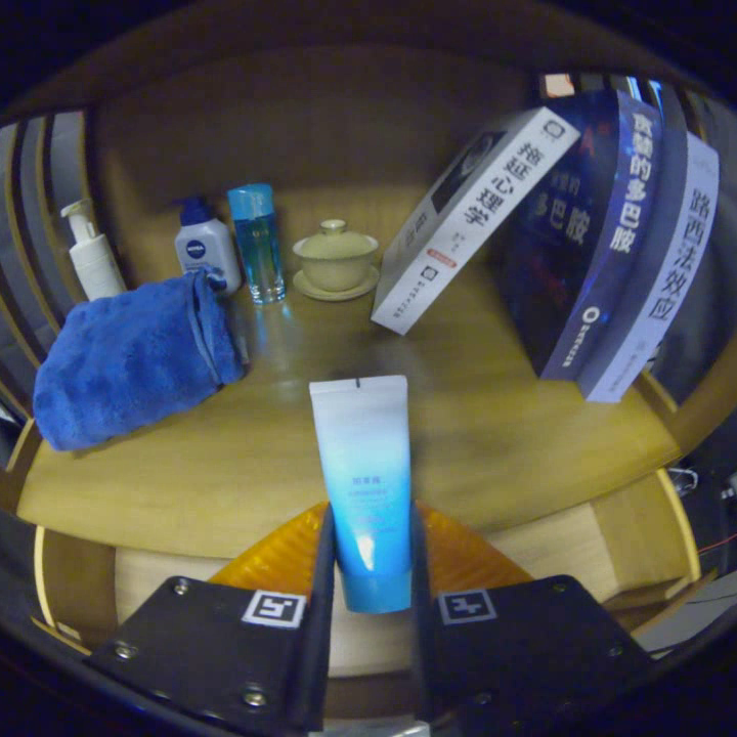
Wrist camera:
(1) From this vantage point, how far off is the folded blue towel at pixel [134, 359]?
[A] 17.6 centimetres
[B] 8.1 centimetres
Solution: A
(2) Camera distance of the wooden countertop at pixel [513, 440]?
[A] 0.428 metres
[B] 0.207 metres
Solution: B
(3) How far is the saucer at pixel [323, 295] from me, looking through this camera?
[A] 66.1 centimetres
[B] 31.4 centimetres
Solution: B
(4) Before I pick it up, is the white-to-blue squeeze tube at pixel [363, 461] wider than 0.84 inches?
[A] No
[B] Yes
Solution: B
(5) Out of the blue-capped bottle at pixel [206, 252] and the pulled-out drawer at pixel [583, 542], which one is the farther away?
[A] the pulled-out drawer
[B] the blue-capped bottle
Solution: B
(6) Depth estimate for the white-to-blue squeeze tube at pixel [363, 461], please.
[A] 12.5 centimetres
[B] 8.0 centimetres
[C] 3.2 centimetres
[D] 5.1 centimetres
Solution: A
